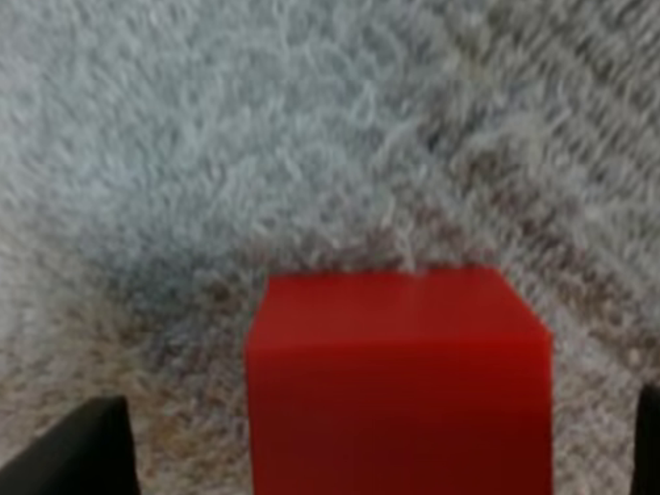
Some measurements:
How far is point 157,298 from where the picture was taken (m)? 0.137 m
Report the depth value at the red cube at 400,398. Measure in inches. 4.0 in
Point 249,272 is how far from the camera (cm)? 13.5 cm
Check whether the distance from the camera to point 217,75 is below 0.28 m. yep
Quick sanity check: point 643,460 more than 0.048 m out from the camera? yep
